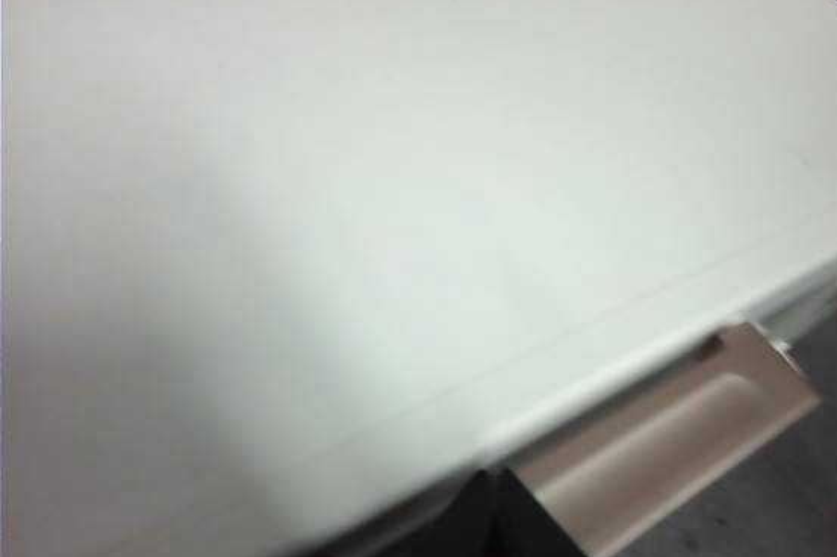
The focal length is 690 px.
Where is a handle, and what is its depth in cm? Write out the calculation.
Position in the image: (680, 429)
Edge pixels: (639, 396), (705, 486)
Span in the image = sqrt((705 - 639)^2 + (486 - 396)^2) = 112 px
Real span ≈ 2.3 cm
Distance = focal length * real span / span in the image = 690 * 2.3 / 112 = 14.2 cm
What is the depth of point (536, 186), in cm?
16.1
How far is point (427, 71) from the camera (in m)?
0.17
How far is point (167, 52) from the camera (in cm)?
15.4
